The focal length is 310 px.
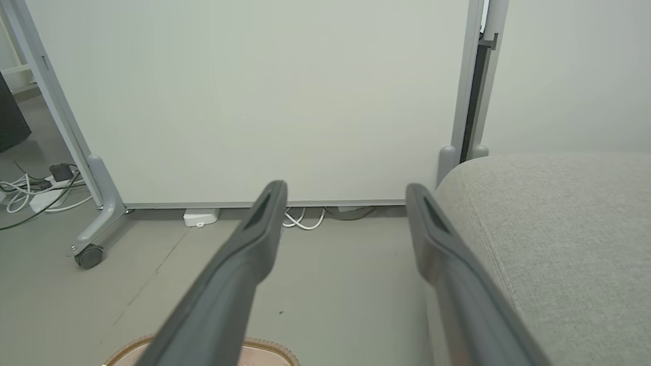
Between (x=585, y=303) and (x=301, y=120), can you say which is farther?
(x=301, y=120)

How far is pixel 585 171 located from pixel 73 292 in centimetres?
105.6

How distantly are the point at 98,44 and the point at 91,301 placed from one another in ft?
1.918

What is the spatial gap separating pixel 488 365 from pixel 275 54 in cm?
68.7

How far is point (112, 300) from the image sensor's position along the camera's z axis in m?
0.716

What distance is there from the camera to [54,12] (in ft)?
2.137

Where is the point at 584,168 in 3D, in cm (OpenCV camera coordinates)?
(34.7, -1.9, 36.9)

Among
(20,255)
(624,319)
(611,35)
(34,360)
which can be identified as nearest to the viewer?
(624,319)

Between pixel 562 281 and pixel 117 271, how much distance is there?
927mm

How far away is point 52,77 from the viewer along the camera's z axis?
28.94 inches

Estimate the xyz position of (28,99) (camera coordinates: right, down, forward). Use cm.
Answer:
(-251.6, -70.7, 259.1)

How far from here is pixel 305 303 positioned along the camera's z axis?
0.660 meters

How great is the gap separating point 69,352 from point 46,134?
6.003ft

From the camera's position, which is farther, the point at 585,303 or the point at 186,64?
the point at 186,64

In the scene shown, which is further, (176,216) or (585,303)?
(176,216)

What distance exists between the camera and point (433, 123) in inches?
27.26

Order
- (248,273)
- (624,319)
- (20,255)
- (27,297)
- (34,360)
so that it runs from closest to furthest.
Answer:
(248,273) → (624,319) → (34,360) → (27,297) → (20,255)

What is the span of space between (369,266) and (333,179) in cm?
24.2

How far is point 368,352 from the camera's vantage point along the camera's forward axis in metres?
0.555

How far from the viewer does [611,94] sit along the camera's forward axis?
1.964 feet

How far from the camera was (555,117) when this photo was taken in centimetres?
64.5

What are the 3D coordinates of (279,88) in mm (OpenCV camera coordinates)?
(-105, -215, 689)

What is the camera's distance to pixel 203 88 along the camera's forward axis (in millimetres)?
707
